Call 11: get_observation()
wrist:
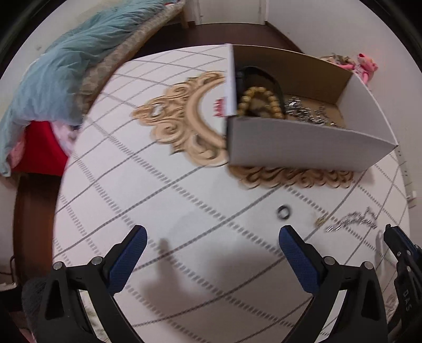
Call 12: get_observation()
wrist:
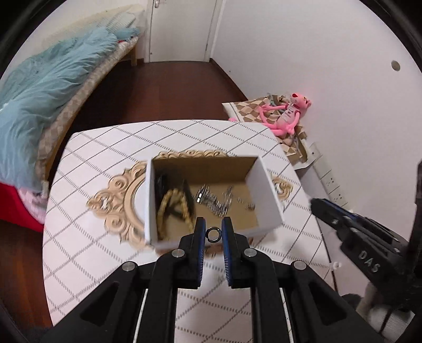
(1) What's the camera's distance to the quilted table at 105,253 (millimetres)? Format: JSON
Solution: {"value_mm": 194}
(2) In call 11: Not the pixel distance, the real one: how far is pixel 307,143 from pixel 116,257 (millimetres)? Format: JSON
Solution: {"value_mm": 146}
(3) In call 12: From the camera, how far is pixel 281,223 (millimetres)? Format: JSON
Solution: {"value_mm": 205}
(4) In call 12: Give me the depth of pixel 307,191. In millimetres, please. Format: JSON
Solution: {"value_mm": 779}
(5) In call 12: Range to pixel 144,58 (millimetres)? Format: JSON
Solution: {"value_mm": 1645}
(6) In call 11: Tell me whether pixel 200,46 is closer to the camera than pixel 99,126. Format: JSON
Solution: {"value": false}
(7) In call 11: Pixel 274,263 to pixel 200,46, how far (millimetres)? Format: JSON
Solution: {"value_mm": 397}
